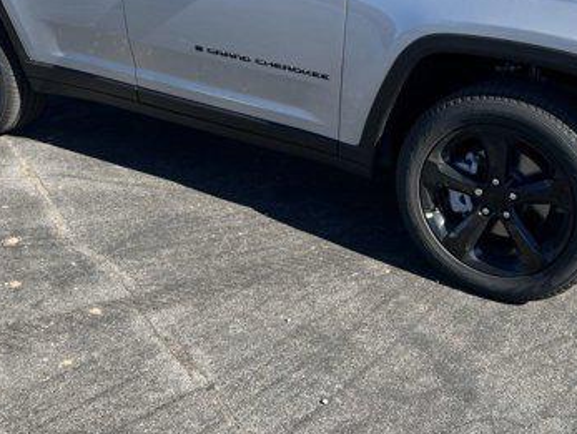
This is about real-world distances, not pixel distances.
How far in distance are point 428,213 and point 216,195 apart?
1263 millimetres

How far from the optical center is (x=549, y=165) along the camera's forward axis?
3.19 meters

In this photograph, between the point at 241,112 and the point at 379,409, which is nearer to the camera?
the point at 379,409

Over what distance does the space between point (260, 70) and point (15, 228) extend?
1.33 metres

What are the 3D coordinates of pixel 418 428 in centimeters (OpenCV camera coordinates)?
(39, 64, 279)

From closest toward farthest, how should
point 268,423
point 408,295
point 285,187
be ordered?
point 268,423, point 408,295, point 285,187

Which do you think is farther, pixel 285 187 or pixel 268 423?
pixel 285 187

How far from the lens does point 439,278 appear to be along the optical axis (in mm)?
3632

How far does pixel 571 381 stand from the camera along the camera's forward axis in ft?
9.83

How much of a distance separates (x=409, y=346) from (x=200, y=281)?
35.3 inches

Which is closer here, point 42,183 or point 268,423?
point 268,423

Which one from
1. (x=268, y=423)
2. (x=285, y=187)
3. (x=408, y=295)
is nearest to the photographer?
(x=268, y=423)

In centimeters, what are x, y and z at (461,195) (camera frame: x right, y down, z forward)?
(66, -8, 347)

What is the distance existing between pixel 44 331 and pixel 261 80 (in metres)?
1.30

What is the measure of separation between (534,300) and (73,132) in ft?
9.80

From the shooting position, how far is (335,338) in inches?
128

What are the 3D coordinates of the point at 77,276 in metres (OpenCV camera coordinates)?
(-0.84, 0.24, 3.65)

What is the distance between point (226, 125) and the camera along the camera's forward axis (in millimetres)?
3945

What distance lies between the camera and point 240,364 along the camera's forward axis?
10.1 ft

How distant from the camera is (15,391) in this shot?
116 inches

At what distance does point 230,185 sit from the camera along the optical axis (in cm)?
451

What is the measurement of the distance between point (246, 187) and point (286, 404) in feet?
5.82

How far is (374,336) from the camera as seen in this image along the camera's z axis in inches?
128
